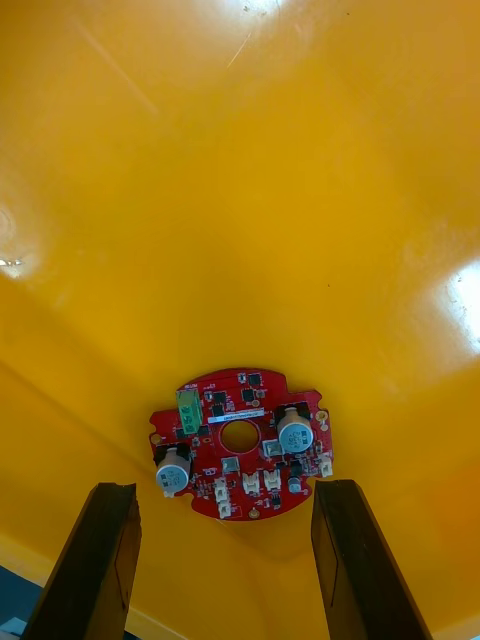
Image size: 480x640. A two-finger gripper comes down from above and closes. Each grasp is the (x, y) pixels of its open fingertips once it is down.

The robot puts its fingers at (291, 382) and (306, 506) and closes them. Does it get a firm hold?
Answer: Yes

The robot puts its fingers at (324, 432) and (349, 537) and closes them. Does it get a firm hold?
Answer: No

